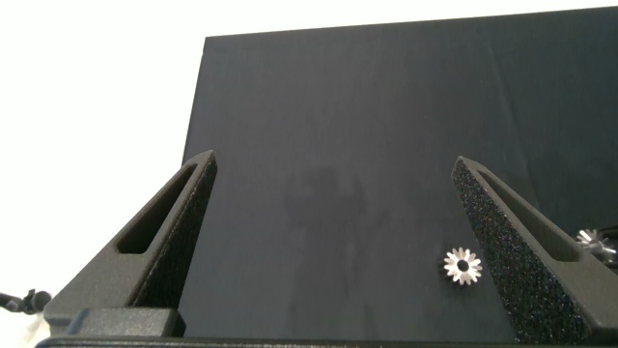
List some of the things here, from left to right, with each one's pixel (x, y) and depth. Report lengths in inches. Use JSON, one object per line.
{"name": "silver metal gear", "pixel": [463, 267], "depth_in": 17.8}
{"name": "silver metal gear", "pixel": [593, 241], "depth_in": 17.6}

